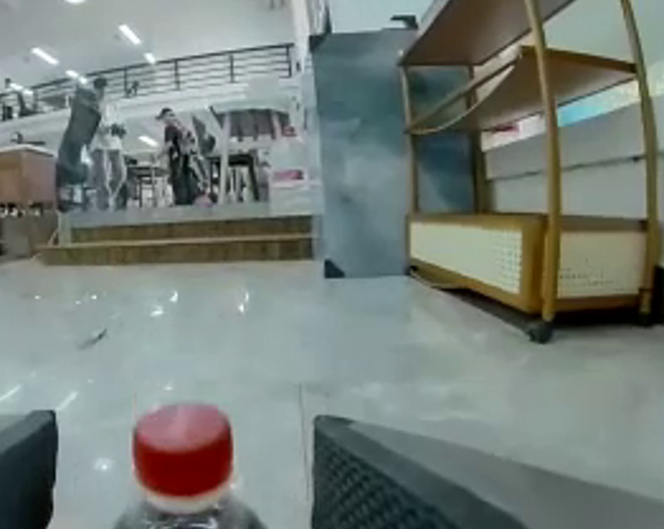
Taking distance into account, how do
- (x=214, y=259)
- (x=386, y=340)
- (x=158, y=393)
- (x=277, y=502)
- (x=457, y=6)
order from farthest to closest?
(x=214, y=259)
(x=457, y=6)
(x=386, y=340)
(x=158, y=393)
(x=277, y=502)

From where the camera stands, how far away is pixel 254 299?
0.994 m

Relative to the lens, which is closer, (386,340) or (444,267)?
(386,340)

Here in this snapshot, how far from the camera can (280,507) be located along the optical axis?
0.925ft

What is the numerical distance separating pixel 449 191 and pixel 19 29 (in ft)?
21.789

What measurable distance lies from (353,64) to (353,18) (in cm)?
180.1

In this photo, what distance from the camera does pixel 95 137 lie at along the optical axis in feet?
9.176

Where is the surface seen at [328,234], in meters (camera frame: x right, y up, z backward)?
(-0.010, 0.099, -1.298)

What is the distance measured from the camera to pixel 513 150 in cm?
115.6

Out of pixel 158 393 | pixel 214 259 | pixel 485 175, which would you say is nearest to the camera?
pixel 158 393

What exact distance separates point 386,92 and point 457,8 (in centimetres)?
43.6

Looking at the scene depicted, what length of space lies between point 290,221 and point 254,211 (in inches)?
9.61

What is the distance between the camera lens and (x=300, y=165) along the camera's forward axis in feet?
7.144

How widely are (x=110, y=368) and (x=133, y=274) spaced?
1.004m

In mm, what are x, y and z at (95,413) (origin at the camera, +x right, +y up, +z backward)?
(-255, -181, -366)

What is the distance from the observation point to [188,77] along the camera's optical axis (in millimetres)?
5322

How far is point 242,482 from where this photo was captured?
30.5 cm

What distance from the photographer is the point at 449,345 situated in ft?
2.195

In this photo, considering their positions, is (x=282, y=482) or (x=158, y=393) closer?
(x=282, y=482)

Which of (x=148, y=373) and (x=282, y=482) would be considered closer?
(x=282, y=482)

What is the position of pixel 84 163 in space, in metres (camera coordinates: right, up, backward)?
(-2.050, 0.866, -2.691)

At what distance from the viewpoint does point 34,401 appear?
0.362 meters

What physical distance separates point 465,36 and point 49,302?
1.391 meters
